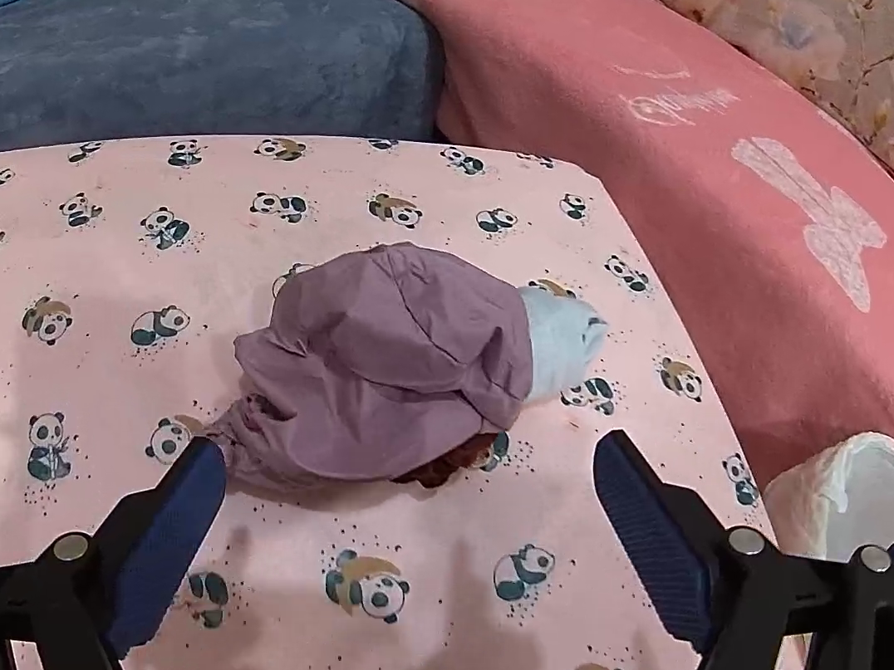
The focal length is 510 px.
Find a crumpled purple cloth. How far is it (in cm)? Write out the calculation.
Location: (391, 378)
Endpoints: (323, 264), (406, 472)
Span in pixels = √((406 − 323)² + (472 − 264)²) = 224 px
Real span ≈ 8.6 cm
Depth = focal length × real span ÷ span in pixels = 510 × 8.6 ÷ 224 = 19.6 cm
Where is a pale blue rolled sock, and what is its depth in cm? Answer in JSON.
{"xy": [562, 344], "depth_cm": 24.4}
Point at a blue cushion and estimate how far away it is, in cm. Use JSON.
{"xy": [167, 62], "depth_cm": 44.0}
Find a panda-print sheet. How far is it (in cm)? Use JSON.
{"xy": [9, 419], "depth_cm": 19.2}
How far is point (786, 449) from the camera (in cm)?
38.2
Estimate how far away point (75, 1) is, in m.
0.516
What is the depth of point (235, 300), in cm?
26.4
